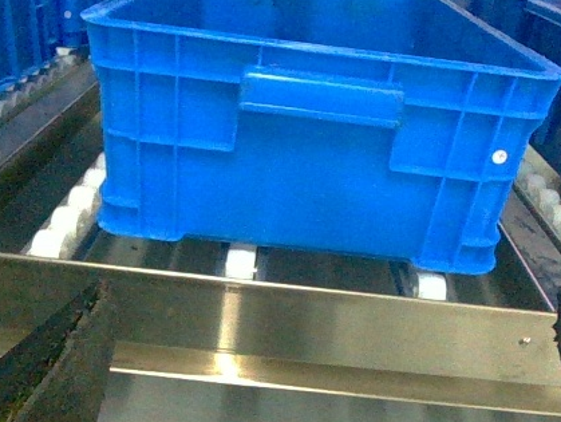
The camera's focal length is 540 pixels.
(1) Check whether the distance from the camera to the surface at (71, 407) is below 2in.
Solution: no
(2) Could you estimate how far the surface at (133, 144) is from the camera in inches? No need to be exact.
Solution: 15in
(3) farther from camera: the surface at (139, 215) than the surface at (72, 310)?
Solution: yes
